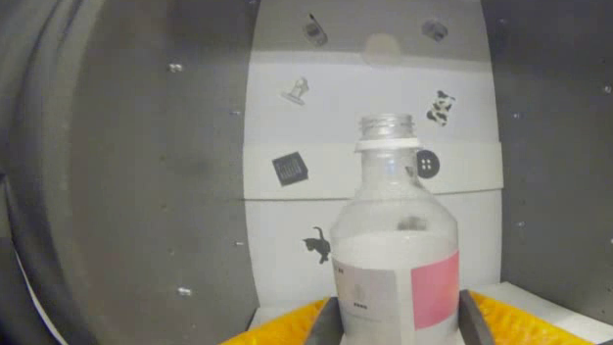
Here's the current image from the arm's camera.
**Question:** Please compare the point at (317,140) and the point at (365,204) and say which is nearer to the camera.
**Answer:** point at (365,204)

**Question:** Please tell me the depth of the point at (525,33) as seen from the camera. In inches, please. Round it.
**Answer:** 12

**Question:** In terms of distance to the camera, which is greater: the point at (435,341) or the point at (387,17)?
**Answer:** point at (387,17)

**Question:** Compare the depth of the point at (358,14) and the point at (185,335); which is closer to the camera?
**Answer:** point at (185,335)

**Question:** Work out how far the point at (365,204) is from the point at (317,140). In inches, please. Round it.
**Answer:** 11

